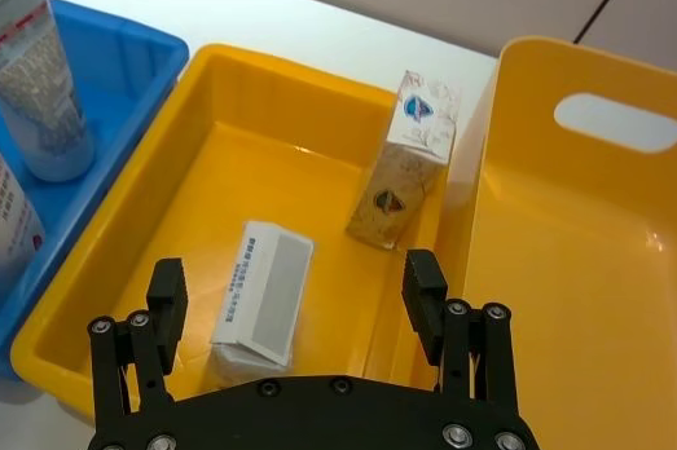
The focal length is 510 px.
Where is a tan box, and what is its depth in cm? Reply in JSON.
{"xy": [392, 185], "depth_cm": 29.0}
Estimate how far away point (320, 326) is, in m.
0.315
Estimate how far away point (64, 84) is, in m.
0.290
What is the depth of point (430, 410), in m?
0.112
